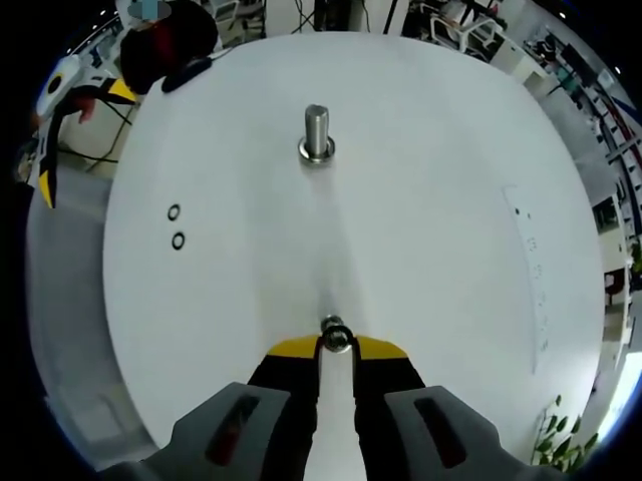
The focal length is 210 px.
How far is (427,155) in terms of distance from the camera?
217mm

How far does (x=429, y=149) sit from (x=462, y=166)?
50 mm

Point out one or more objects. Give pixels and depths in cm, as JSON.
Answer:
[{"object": "small bolt", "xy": [334, 331], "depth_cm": 12.3}, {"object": "table", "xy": [422, 231], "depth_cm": 19.5}]

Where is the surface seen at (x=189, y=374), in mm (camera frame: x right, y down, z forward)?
(-142, 131, 152)

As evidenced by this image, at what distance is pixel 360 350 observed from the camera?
0.091m

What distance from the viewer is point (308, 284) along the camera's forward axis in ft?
0.589

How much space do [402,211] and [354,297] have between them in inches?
3.72

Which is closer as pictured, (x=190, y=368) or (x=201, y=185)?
(x=190, y=368)

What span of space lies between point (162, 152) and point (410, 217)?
1.066 feet

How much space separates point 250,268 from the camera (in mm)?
180

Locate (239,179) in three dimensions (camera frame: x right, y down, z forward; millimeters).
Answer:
(-92, -67, 198)

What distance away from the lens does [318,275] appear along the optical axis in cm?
18.2

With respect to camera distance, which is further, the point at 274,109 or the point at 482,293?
the point at 274,109

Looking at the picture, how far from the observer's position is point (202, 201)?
191 mm

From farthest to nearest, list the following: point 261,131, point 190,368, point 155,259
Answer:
point 261,131
point 155,259
point 190,368

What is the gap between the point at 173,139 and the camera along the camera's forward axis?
0.209 m

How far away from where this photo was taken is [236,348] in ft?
0.535

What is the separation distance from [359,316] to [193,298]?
0.515 ft
